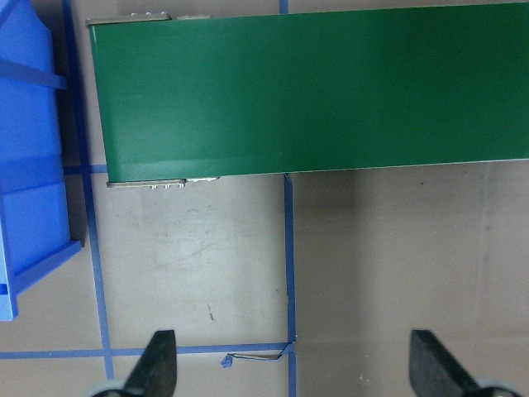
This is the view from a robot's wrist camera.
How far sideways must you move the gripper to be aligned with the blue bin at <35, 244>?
Left 9.8 inches.

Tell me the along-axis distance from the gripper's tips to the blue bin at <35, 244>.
Roughly 9.0 inches.

